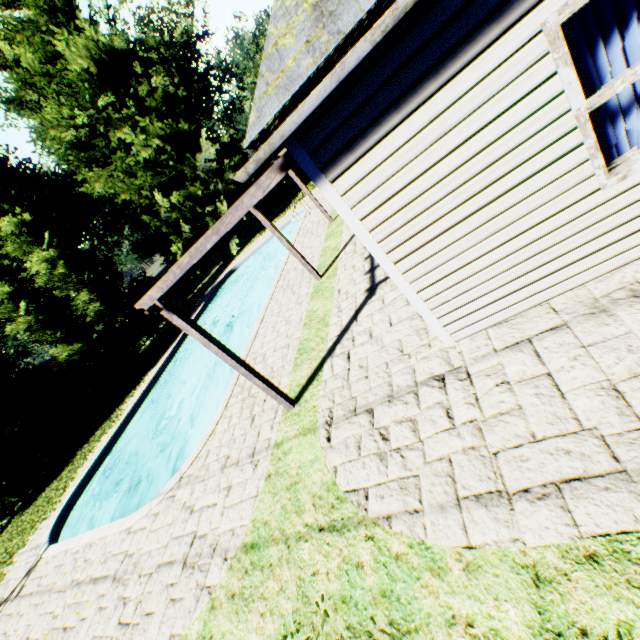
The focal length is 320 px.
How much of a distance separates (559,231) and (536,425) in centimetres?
200

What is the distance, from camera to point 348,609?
307 cm

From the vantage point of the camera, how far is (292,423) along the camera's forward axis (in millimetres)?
5750

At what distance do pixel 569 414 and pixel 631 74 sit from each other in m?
2.84

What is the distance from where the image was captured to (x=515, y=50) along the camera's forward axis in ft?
8.33

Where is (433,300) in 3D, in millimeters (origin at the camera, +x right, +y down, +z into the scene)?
(1426, -245, 4020)

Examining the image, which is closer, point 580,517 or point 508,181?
point 580,517

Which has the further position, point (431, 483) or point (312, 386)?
point (312, 386)

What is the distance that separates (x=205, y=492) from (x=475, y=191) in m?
6.65

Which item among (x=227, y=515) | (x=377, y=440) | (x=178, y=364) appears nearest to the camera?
(x=377, y=440)

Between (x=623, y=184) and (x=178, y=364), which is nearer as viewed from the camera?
(x=623, y=184)

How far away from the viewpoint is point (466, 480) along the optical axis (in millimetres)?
3115

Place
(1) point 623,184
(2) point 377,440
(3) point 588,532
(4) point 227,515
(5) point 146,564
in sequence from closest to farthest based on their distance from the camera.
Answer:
(3) point 588,532 < (1) point 623,184 < (2) point 377,440 < (4) point 227,515 < (5) point 146,564

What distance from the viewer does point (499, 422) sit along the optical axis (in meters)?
3.27

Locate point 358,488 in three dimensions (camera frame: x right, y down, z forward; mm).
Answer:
(468, 2049, 3891)

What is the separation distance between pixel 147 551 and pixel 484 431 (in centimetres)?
666

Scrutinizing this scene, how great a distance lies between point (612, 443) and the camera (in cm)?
256

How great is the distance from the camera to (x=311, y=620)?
126 inches

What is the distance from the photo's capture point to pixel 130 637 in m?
4.87

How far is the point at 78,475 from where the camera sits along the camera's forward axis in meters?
14.2

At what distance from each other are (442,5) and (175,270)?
158 inches

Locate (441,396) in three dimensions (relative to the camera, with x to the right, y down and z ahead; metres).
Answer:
(1.51, 0.95, 3.96)

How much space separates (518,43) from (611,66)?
3.48 ft
